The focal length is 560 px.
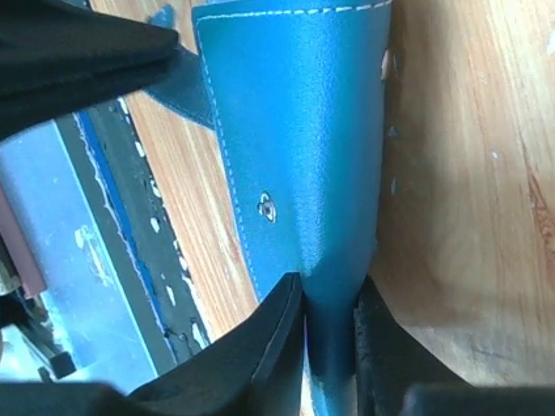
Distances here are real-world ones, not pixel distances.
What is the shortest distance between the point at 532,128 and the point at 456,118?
0.058 ft

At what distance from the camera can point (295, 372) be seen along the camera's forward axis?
0.110m

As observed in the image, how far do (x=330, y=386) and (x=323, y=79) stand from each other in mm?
72

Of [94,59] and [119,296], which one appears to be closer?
[94,59]

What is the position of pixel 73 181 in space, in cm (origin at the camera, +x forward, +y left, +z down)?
(38.8, 13.1, -1.7)

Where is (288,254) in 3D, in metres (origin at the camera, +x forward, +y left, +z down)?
(0.137, -0.003, 0.011)

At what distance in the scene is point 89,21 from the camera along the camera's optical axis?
6.19 inches

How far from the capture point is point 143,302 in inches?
14.03

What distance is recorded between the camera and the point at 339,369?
13.1 centimetres

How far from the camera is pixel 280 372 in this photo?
0.091 meters

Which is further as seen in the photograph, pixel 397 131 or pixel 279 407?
pixel 397 131

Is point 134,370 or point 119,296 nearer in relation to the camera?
point 119,296

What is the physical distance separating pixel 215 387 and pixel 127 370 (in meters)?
0.430

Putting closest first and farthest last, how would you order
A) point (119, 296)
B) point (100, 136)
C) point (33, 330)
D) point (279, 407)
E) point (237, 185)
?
point (279, 407)
point (237, 185)
point (100, 136)
point (119, 296)
point (33, 330)

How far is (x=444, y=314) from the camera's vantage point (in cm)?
13.7

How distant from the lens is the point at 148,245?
1.051 ft

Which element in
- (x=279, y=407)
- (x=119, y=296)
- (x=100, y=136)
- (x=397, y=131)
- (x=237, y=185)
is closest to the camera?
(x=279, y=407)

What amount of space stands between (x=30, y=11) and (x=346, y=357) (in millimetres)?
122

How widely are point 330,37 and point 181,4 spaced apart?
0.342 feet

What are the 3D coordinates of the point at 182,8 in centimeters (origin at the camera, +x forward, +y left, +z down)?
(19.3, 3.1, -6.6)

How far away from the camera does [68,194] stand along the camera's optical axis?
1.364 feet

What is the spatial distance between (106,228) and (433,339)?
0.869 feet

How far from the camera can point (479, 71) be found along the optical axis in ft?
0.342
